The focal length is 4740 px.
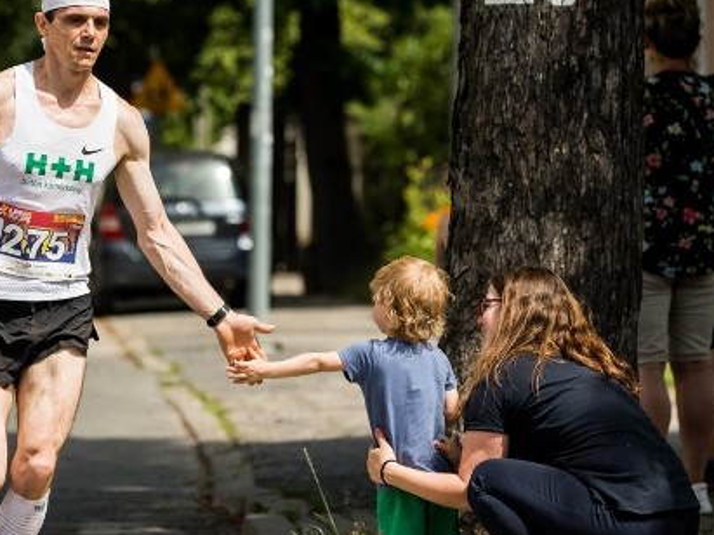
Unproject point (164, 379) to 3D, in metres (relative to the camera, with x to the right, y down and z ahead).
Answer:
(-1.35, 0.79, 33.30)

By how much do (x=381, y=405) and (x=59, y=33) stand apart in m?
1.39

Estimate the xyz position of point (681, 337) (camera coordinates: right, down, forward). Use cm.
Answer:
(120, 26, 1750)

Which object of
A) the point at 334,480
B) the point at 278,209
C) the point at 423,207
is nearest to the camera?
the point at 334,480

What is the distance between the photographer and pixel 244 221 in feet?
174

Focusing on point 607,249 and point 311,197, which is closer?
point 607,249

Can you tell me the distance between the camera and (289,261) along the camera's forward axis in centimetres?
7822

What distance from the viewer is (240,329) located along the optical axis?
13592 mm

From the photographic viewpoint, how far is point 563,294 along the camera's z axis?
13.3m

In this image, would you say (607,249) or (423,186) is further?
(423,186)

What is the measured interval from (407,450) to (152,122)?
5619cm

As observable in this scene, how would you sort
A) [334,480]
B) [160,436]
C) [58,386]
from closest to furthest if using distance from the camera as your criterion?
[58,386] → [334,480] → [160,436]

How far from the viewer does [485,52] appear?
15.1 metres

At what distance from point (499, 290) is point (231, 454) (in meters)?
9.70

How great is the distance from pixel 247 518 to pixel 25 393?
15.0 feet

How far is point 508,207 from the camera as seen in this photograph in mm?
15148

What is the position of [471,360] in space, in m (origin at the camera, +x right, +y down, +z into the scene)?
(0.38, 0.31, 15.69)

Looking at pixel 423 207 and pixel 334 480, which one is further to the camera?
pixel 423 207

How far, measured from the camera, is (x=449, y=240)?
15.6 metres

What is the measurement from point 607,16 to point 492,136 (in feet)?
1.73

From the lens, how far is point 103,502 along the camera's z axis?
20.4m

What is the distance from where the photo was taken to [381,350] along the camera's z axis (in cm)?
1346

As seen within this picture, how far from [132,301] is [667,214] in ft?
135
